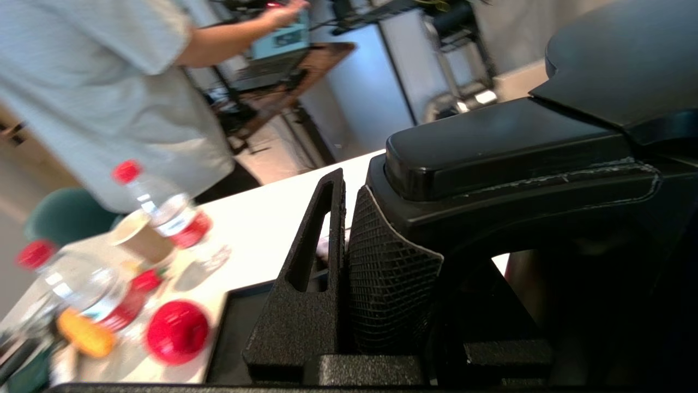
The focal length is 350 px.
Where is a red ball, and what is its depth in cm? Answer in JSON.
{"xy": [178, 326], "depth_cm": 44.2}
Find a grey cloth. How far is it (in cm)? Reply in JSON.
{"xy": [112, 108], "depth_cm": 73.9}
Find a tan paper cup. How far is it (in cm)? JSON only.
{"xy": [134, 236], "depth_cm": 59.0}
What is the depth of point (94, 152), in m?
0.787
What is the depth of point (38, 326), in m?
0.650
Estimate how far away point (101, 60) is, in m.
0.693
